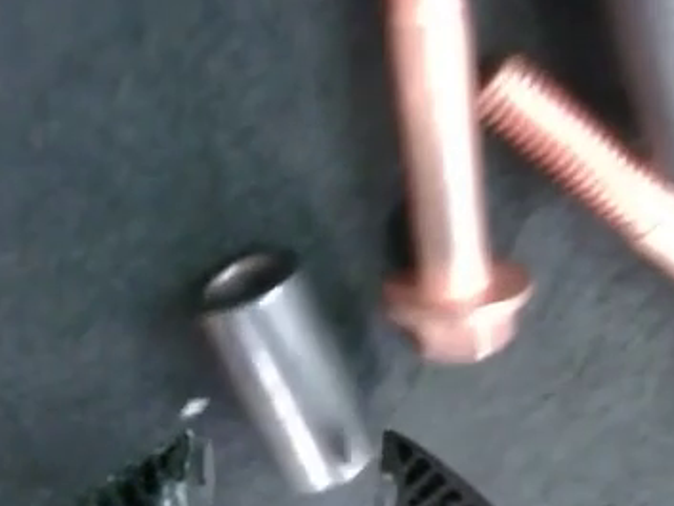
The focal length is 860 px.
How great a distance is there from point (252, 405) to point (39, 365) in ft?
0.124

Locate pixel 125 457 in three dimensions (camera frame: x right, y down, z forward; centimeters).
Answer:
(-3.8, 3.6, 14.9)

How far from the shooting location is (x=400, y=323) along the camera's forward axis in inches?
5.05

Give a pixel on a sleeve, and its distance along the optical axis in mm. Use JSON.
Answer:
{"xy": [279, 367], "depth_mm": 129}

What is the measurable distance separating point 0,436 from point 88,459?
1.6cm

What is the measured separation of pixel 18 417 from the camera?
0.145 meters

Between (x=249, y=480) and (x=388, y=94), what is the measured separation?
73 mm

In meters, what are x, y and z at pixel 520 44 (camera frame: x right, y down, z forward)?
(0.024, -0.028, 0.121)

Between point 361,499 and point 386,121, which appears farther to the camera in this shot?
point 361,499

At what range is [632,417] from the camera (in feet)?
0.485

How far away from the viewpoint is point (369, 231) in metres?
0.132

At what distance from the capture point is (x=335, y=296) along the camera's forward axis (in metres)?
0.136

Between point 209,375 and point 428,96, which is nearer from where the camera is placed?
point 428,96

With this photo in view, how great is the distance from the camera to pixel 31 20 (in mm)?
118

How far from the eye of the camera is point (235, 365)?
0.428 ft

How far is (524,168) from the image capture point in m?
0.128

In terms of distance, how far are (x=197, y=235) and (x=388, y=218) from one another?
0.096 feet
